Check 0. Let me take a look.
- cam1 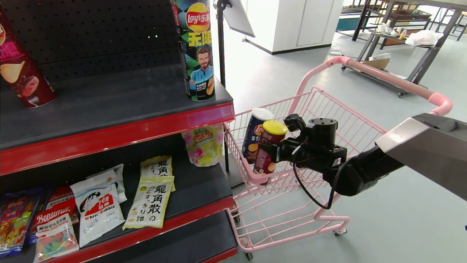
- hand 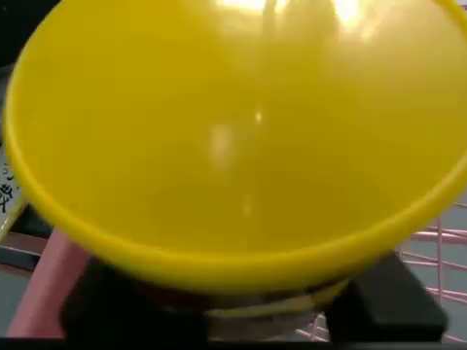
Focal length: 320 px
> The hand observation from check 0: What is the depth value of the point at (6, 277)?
The point at (6, 277) has a depth from the camera of 92.5 centimeters.
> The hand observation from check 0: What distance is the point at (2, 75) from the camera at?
The camera's distance to the point at (2, 75) comes out to 52.6 centimeters.
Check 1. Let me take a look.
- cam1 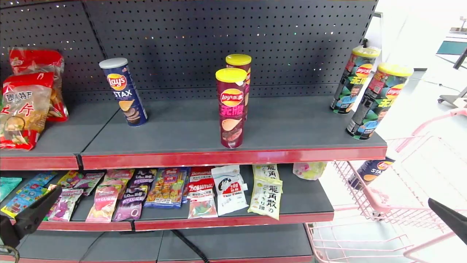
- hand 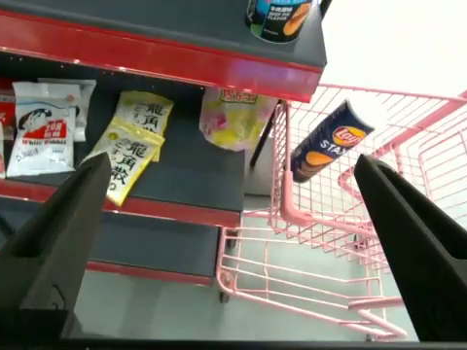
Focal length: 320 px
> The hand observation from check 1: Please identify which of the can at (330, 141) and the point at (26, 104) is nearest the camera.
Between the can at (330, 141) and the point at (26, 104), the one closer to the camera is the can at (330, 141).
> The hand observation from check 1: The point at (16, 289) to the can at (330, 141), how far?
A straight line from the point at (16, 289) to the can at (330, 141) would be 52.1 centimeters long.
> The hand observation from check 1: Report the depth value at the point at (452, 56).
The estimated depth of the point at (452, 56) from the camera is 212.5 centimeters.
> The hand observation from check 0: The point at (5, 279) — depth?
The point at (5, 279) appears at a camera distance of 92.3 centimeters.
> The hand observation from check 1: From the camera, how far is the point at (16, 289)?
The image puts the point at (16, 289) at a depth of 6.3 centimeters.
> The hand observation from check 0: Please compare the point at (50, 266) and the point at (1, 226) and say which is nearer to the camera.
Comparing how far the point at (50, 266) and the point at (1, 226) are from the camera, the nearer is the point at (50, 266).
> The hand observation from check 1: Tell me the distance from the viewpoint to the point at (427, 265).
The point at (427, 265) is at a depth of 8.5 centimeters.
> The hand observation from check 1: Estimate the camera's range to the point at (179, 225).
Measured from the camera, the point at (179, 225) is 105.2 centimeters away.
